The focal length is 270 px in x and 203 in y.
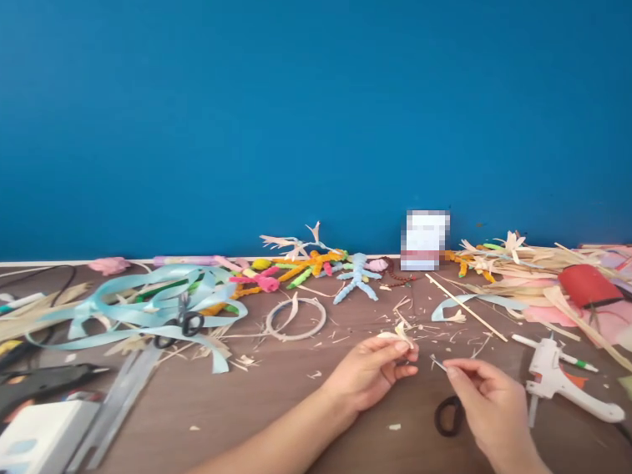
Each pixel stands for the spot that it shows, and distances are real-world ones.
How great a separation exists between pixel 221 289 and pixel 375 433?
33.2cm

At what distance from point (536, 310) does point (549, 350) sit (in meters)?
0.11

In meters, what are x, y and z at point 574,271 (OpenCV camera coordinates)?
(0.440, 0.075, 0.365)

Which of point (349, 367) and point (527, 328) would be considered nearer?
point (349, 367)

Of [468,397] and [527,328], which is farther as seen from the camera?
[527,328]

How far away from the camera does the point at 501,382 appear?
21.4 cm

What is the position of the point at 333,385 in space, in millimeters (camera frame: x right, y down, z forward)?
(18, 214, 278)

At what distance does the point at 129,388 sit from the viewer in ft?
1.20

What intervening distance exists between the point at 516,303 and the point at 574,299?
103 mm

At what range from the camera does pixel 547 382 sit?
0.26 metres

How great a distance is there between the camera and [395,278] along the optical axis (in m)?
0.47

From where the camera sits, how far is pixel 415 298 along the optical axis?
0.43 metres

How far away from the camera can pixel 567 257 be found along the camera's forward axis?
0.42 m

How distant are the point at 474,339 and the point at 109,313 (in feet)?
1.68

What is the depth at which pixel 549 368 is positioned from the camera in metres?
0.27

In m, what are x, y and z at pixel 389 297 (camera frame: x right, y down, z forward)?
(0.125, 0.138, 0.438)

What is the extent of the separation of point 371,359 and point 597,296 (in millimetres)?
395

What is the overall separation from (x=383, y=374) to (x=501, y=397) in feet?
0.44

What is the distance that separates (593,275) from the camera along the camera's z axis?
0.34 metres

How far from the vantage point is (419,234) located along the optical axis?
0.48m
